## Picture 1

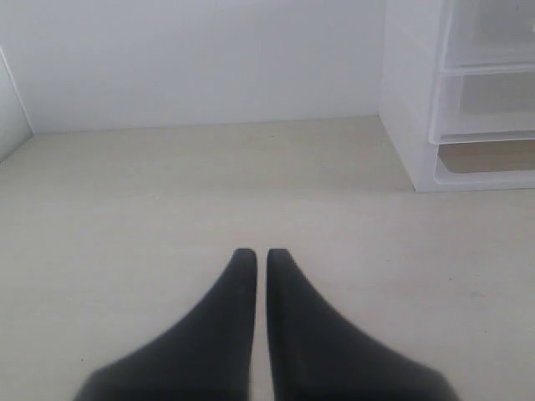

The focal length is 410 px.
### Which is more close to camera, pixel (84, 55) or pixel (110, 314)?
Pixel (110, 314)

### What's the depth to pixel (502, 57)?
39.0 cm

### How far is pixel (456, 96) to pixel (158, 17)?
39.6 cm

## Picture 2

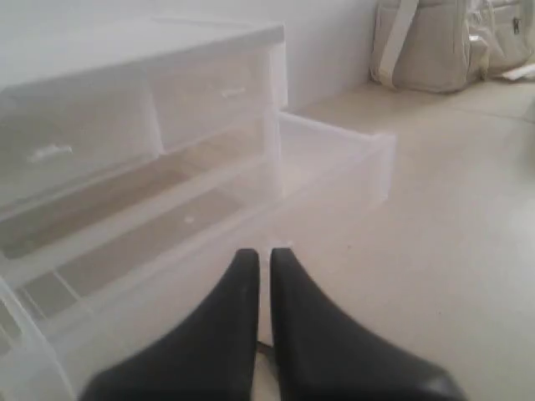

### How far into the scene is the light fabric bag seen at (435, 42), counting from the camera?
84.1 cm

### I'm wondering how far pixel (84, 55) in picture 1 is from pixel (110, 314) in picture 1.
40.9 cm

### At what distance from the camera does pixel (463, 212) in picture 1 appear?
41.8 cm

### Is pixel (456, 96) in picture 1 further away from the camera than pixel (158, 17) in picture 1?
No

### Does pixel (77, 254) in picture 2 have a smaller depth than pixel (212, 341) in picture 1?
No

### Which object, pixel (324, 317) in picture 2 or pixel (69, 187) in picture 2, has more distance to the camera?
Pixel (69, 187) in picture 2

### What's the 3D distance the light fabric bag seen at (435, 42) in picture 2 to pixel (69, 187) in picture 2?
76.8 cm

